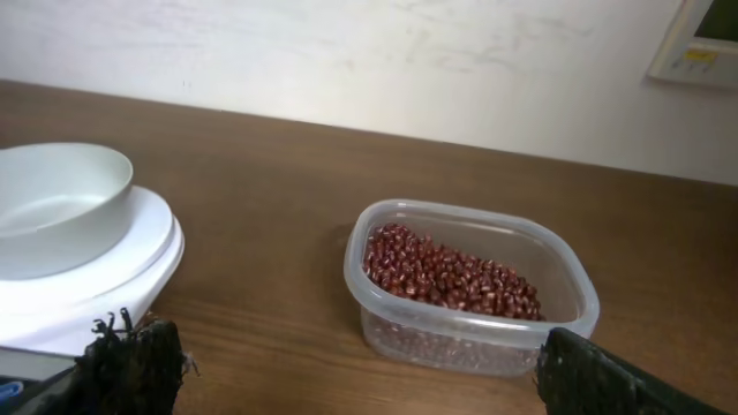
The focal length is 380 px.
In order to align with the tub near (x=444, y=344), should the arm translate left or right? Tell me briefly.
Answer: Right!
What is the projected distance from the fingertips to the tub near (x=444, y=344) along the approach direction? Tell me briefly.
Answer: 105 millimeters or so.
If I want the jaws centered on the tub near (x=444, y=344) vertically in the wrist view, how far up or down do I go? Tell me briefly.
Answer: Around 103 millimeters down, I think.
